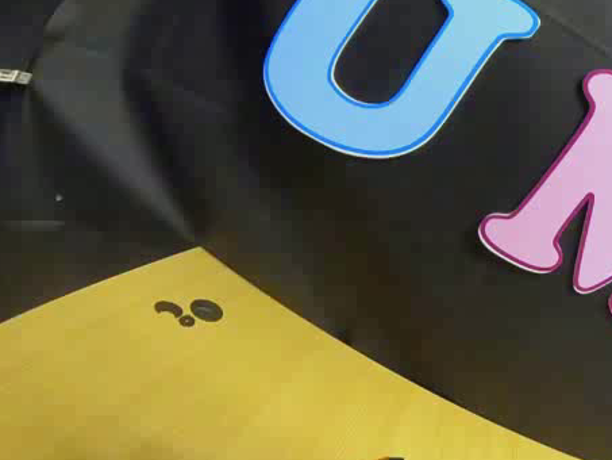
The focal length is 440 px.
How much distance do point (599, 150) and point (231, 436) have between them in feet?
1.968

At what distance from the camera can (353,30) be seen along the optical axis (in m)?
0.529

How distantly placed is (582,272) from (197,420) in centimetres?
54.6

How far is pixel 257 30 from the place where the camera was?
60.7 cm

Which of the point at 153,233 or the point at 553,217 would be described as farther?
the point at 153,233

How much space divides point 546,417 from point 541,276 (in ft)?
1.030

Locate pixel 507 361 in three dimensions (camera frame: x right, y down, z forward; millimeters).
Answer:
(295, 231, 575)

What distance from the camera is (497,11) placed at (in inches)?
17.00

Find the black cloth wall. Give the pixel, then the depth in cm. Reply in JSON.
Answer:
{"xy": [519, 319], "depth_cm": 53.7}

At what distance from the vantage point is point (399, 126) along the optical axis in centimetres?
53.0

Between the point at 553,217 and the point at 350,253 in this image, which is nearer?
the point at 553,217

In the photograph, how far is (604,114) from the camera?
39.7 centimetres

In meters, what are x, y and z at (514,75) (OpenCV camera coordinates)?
(0.225, -0.218, 0.444)

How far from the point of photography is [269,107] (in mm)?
635

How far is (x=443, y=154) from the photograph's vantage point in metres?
0.516

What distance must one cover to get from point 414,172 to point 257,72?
305mm

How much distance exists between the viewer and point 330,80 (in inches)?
22.02

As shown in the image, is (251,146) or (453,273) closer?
(453,273)

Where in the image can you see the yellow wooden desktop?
(100, 386)
